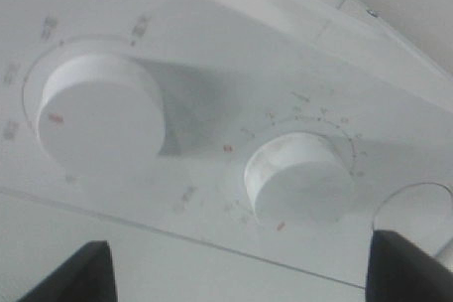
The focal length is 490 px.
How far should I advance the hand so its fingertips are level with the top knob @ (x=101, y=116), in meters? About 0.037 m.
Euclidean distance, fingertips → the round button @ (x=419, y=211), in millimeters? About 114 mm.
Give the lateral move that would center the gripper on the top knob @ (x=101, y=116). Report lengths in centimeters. Left: 3.7 cm.
